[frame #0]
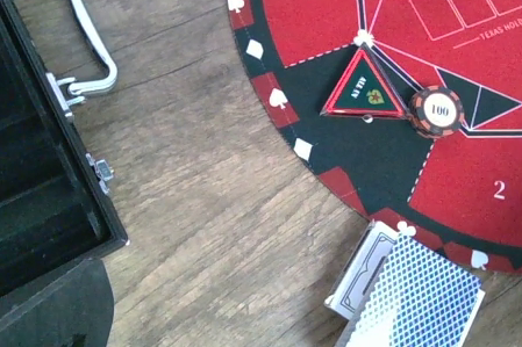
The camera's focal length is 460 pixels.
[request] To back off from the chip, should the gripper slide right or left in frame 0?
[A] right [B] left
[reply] B
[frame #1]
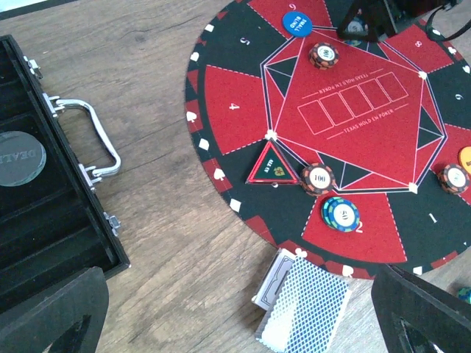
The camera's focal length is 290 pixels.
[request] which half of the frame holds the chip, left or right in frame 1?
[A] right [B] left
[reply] A
